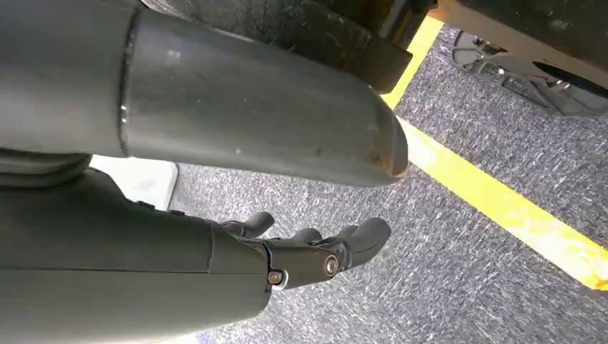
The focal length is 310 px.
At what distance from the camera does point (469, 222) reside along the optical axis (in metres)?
0.553

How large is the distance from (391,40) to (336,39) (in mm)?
20

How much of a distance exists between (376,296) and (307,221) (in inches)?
9.78

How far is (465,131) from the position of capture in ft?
1.785

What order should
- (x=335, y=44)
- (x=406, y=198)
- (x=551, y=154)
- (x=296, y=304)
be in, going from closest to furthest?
(x=335, y=44) < (x=551, y=154) < (x=406, y=198) < (x=296, y=304)

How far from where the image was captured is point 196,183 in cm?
118.6

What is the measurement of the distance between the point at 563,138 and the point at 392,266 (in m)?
0.379

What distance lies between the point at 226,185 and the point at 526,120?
0.843 m

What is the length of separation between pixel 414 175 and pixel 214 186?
726mm

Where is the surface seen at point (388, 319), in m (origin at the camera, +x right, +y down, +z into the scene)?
(0.184, 0.319, 0.678)

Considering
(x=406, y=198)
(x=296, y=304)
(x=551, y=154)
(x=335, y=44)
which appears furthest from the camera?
(x=296, y=304)

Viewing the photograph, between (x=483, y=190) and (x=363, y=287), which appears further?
(x=363, y=287)

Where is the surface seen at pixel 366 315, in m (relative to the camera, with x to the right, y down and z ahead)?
(0.145, 0.328, 0.715)

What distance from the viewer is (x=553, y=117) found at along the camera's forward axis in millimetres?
461

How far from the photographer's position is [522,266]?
1.653 feet

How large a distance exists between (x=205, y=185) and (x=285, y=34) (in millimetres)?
1120

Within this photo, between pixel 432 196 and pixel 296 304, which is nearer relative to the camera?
pixel 432 196

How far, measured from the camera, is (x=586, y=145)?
0.439 m

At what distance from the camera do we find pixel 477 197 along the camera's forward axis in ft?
1.772

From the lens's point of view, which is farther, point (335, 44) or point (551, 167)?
point (551, 167)

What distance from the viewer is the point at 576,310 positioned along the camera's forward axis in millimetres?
464

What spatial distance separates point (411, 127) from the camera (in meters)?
0.608

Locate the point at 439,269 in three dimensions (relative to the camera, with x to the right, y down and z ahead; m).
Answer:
(0.260, 0.183, 0.596)
